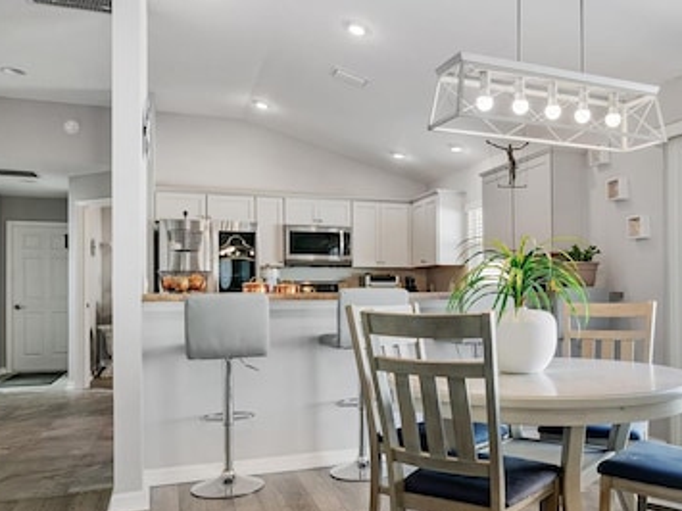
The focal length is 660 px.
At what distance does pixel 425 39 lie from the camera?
441 cm

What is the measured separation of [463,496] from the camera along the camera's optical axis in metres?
1.89

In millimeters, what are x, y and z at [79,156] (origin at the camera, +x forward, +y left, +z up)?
(7090, 2569, 978)

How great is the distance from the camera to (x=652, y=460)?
6.71 feet

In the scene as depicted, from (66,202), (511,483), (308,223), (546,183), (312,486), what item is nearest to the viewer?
(511,483)

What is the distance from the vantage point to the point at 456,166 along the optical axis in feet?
22.3

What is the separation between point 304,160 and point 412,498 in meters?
5.89

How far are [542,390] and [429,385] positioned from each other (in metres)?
0.37

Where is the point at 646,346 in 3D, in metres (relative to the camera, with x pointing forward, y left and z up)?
(2.86, -1.42, -0.42)

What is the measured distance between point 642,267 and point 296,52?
121 inches

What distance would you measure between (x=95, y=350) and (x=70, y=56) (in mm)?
3670

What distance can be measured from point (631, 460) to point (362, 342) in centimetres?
99

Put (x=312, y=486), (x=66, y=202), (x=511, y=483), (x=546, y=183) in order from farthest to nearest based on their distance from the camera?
1. (x=66, y=202)
2. (x=546, y=183)
3. (x=312, y=486)
4. (x=511, y=483)

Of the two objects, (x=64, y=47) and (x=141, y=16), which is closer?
(x=141, y=16)

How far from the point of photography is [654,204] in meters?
4.00

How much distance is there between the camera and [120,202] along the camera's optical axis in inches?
134

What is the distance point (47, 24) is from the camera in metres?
5.21

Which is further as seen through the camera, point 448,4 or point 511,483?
point 448,4

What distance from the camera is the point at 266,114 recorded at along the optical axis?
7.06 metres

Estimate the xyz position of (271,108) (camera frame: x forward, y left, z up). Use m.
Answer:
(6.85, 0.66, 1.47)

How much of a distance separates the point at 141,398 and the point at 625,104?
8.87ft

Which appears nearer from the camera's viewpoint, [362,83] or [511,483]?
[511,483]

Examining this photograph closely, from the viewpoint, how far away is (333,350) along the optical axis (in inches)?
161
